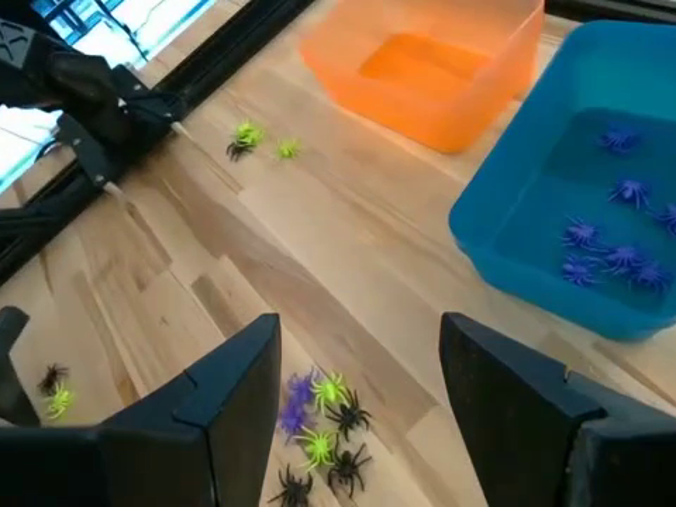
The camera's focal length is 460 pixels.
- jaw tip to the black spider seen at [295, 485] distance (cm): 23.6
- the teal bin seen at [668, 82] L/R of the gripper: right
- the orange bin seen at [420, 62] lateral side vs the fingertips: right
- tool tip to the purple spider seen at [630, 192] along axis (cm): 20.4
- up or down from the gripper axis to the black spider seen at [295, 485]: down
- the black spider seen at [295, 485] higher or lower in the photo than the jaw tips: lower
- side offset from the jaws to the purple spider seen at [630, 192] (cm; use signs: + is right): 19.4
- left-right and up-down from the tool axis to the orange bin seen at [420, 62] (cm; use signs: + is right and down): 8.3, -7.4
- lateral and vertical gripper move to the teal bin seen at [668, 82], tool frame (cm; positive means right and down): 21.9, -5.6
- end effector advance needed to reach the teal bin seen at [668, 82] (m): 0.228
